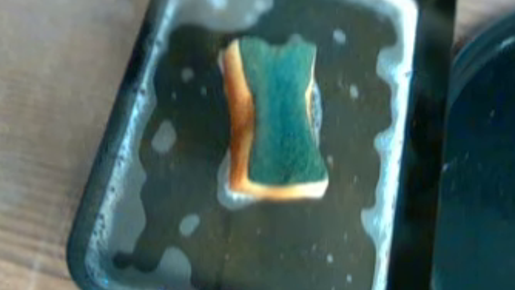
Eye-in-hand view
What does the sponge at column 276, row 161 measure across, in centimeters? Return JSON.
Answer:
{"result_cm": 4.6}
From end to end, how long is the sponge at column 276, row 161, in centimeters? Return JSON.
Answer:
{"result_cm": 9.2}
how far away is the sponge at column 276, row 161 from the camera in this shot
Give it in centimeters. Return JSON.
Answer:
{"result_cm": 27.7}
